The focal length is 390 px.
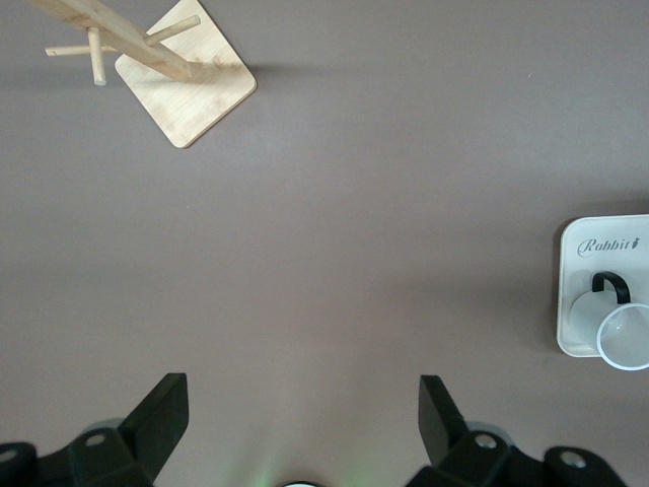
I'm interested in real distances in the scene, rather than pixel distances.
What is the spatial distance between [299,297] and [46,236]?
1.423 feet

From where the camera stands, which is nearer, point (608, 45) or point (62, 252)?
point (608, 45)

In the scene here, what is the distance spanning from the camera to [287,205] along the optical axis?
61.1 centimetres

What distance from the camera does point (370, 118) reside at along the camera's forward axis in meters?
0.581

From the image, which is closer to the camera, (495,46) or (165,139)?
(495,46)

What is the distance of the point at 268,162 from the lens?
602 mm

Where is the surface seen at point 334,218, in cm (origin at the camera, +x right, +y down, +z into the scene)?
(1.0, -4.5, 61.0)

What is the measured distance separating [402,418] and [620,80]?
0.606m

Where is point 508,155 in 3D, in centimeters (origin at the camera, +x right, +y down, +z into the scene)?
(26.7, -13.6, 57.7)

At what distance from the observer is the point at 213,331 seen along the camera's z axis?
2.151ft

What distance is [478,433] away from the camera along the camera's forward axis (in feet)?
0.364

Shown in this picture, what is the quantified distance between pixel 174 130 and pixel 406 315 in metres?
0.459

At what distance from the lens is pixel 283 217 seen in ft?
2.017

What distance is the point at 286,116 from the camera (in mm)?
588

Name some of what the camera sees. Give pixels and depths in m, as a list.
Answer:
- cup (624, 330): 0.576 m
- tray (573, 272): 0.597 m

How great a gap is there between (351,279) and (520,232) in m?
0.268

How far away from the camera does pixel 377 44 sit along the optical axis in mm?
562

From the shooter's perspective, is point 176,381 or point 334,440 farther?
point 334,440
